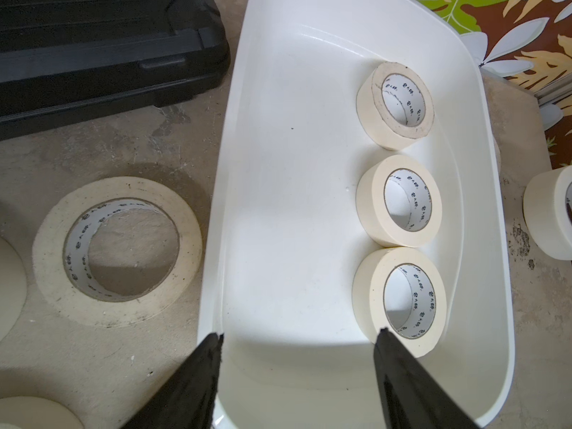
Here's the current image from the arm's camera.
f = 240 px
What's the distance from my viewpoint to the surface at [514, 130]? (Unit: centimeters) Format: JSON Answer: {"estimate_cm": 48}
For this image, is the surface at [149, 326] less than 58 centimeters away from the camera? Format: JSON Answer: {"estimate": true}
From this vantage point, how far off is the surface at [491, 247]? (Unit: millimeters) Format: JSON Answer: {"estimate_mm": 274}
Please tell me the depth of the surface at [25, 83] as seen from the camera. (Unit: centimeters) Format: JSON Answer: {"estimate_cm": 19}
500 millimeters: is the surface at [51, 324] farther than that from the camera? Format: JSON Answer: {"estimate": false}
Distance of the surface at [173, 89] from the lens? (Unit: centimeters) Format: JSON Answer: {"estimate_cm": 25}
